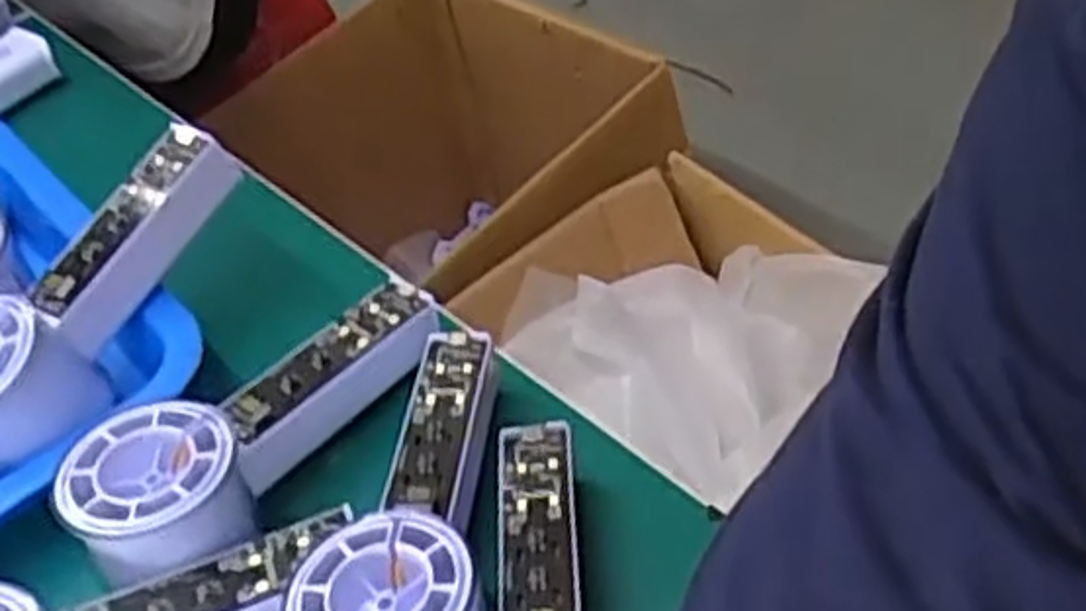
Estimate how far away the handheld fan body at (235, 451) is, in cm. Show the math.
Edges: (55, 514), (438, 327)
Actual span ≈ 16.2 cm
Apparent span = sqrt((438 - 55)^2 + (514 - 327)^2) = 426 px
Focal length ≈ 1150 px
Distance = focal length * actual span / apparent span = 1150 * 16.2 / 426 = 43.7 cm
